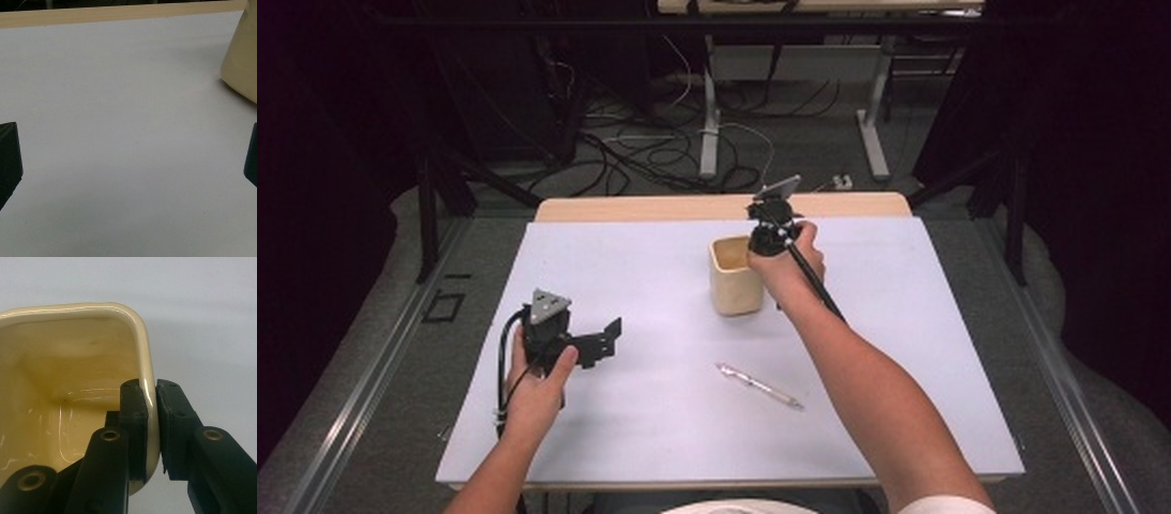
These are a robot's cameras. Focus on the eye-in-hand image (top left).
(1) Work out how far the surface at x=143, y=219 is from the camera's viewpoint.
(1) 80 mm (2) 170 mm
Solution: (2) 170 mm
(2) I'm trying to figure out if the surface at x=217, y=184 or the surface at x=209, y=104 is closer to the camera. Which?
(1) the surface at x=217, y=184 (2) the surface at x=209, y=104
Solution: (1) the surface at x=217, y=184
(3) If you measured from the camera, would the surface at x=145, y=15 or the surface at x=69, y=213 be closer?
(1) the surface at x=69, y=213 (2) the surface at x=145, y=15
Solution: (1) the surface at x=69, y=213
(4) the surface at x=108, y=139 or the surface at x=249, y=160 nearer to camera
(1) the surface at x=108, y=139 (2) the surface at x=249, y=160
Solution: (2) the surface at x=249, y=160
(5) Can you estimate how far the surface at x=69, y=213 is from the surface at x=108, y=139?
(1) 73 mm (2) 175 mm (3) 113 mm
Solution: (1) 73 mm
